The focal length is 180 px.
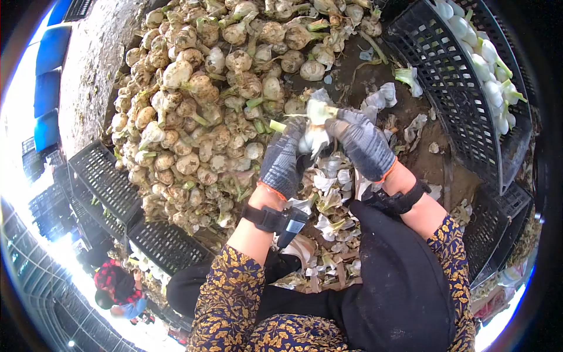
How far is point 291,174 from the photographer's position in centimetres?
26.7

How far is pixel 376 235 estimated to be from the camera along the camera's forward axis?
0.219m

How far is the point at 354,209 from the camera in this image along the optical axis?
0.947ft

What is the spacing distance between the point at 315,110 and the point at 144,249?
2.362 ft

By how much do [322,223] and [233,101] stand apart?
16.45 inches

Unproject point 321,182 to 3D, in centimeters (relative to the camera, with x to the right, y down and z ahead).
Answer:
(11.9, 1.7, 41.8)

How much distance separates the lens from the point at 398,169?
193 mm

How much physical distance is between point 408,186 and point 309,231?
0.421m

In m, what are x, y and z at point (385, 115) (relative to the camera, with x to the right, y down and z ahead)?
(0.273, -0.145, 0.355)

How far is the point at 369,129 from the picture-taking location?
199mm

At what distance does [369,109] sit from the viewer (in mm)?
340

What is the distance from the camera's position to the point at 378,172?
0.663ft

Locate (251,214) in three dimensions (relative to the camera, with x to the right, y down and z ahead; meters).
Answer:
(-0.030, 0.058, 0.264)

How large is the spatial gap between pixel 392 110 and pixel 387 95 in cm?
4.1

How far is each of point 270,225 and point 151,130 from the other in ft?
0.998

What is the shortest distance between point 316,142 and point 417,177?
1.282 ft

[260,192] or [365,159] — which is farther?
[260,192]

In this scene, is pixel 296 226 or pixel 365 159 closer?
pixel 365 159

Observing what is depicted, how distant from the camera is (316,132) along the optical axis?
0.823 ft

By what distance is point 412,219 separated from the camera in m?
0.188
